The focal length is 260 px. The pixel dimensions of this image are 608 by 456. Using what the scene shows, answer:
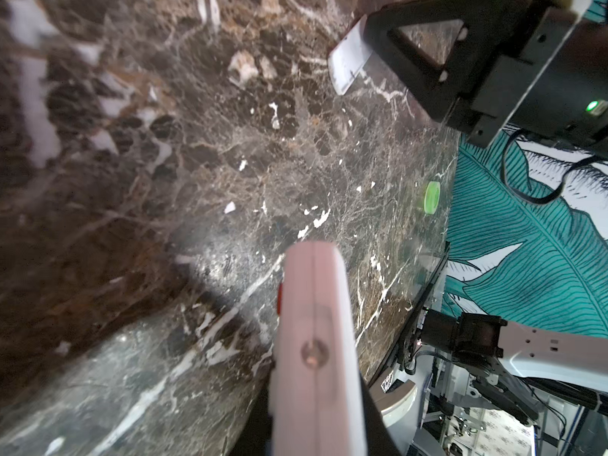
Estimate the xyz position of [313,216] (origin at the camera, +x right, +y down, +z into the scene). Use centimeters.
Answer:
(0.7, -0.8, 17.7)

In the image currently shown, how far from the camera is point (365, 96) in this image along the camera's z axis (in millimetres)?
203

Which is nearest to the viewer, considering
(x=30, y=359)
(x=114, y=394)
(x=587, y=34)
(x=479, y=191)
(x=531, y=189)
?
(x=30, y=359)

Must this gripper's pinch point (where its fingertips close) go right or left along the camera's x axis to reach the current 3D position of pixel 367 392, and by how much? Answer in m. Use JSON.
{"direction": "right", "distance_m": 0.017}

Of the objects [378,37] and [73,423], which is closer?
[73,423]

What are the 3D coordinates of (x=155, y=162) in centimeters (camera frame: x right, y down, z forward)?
(-5.3, -2.2, 9.4)

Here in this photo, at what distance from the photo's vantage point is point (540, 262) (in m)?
0.599

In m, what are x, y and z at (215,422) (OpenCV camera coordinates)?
(-0.047, 0.097, 0.141)

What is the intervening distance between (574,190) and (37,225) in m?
0.797

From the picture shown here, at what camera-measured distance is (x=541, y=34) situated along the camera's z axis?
0.115 meters

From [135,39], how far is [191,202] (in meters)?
0.053

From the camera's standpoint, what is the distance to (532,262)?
608 mm

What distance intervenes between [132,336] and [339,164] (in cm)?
15.3

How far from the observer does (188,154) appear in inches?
4.04

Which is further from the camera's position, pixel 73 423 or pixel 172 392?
pixel 172 392

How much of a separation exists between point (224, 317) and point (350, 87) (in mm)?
165

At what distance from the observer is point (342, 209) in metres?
0.207

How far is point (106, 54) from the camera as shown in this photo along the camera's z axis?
0.254 ft

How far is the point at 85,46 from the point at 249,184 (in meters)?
0.071

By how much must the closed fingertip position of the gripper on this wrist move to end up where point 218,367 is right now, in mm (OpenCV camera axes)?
(-46, 19, 40)

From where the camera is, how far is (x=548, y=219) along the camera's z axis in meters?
0.565

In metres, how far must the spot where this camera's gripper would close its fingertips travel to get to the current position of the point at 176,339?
0.060

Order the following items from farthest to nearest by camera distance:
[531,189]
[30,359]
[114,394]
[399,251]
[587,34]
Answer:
[531,189]
[399,251]
[587,34]
[114,394]
[30,359]

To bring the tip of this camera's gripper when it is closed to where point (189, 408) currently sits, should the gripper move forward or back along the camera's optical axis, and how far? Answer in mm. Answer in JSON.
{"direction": "forward", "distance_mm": 31}

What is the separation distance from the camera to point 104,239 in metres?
0.087

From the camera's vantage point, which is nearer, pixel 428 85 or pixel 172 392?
pixel 172 392

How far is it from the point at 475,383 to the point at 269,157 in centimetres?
152.2
